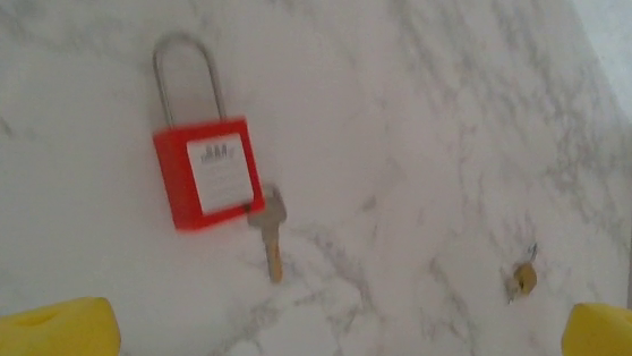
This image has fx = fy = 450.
<question>tcp to the red padlock along the approach axis, how far
(A) 4 inches
(B) 6 inches</question>
<answer>A</answer>
<question>How far forward until the jaws are level with the key at (273, 215)? No need to be exact.</question>
<answer>5 inches</answer>
<question>Tell me the sideways distance I'd have to cover to line up with the red padlock.
(A) 2 inches right
(B) 2 inches left</question>
<answer>B</answer>
